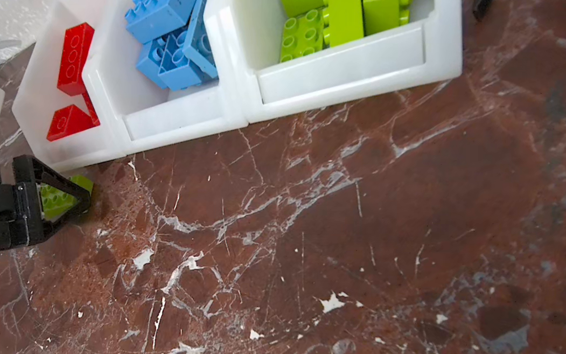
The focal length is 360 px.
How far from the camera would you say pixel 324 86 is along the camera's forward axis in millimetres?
230

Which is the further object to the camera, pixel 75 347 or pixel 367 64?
pixel 75 347

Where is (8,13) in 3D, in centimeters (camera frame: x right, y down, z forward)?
(-47.6, -26.8, 59.4)

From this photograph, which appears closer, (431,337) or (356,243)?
(431,337)

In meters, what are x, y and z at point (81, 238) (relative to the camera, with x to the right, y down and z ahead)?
(-0.196, 0.055, 0.320)

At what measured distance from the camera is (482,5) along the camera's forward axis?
0.810 feet

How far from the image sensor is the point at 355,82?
0.225m

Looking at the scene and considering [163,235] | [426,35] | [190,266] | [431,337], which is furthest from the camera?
[163,235]

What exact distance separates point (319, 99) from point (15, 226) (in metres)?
0.238

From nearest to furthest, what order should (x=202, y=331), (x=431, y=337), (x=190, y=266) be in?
1. (x=431, y=337)
2. (x=202, y=331)
3. (x=190, y=266)

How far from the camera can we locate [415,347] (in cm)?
18.2

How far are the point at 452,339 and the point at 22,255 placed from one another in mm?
405

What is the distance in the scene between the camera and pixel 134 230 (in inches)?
11.62

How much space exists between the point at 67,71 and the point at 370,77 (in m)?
0.311

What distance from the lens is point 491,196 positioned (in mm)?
203

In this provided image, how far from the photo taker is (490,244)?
19.3 centimetres

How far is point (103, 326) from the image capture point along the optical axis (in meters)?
0.262

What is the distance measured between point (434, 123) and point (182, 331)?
19.6cm

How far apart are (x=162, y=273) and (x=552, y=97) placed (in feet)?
0.812

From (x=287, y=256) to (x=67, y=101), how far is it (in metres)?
0.300

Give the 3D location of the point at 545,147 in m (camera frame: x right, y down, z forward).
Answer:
(0.121, -0.010, 0.205)

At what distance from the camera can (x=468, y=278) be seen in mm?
189

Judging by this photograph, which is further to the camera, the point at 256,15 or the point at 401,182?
the point at 256,15
